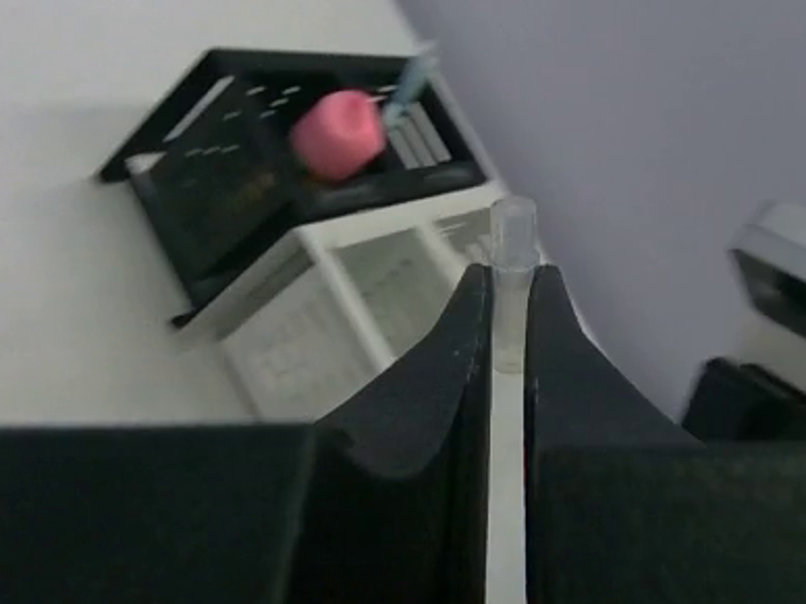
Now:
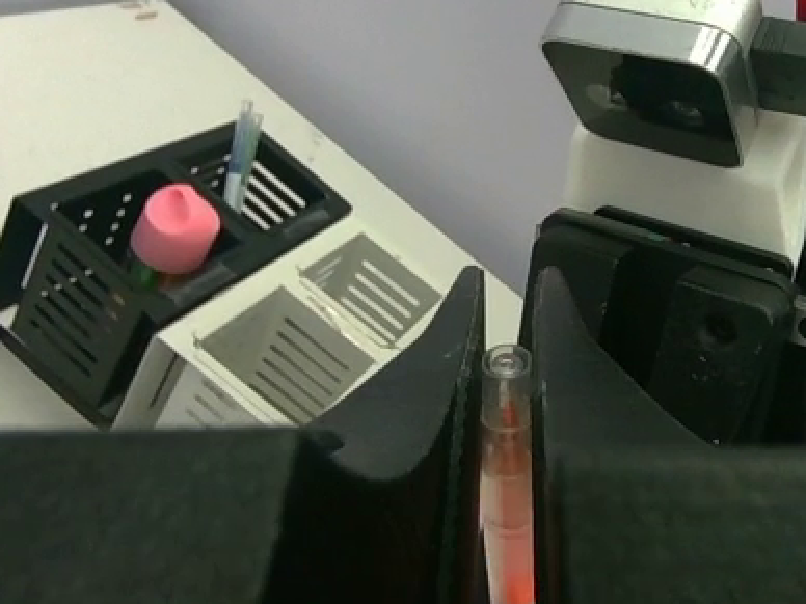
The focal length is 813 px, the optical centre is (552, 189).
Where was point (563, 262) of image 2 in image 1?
moved
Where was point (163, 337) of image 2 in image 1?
[300, 232]
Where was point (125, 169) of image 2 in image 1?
[311, 61]
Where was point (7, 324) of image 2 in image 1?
[143, 169]
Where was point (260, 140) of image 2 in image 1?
[428, 84]
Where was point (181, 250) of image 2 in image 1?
[340, 156]
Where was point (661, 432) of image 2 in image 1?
on the gripper
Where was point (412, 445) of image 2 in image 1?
on the gripper
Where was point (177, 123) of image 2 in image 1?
[333, 43]
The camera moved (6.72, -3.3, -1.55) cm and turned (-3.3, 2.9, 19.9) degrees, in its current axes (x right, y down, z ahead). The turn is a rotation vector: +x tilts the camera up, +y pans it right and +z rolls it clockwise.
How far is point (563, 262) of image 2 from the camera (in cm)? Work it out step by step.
Match in image 1: it moved, so can't triangulate
Estimated depth ≈ 18.3 cm
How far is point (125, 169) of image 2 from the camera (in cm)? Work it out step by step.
Match in image 1: (311, 61)
Lens distortion: small
Without the rotation = (311, 61) rotated by (3.3, -2.9, -19.9) degrees = (226, 110)
Shift in x = 226 - 125 = 101 px
Pixels from centre = 226 - 552 = -326 px
Depth = (focal length × move right - pixels from centre × move ahead) / shift = (813 × 6.72 - (-326) × (-1.55)) / 101 = (5463.36 - 505.3) / 101 = 4958.06 / 101 = 49.1 cm
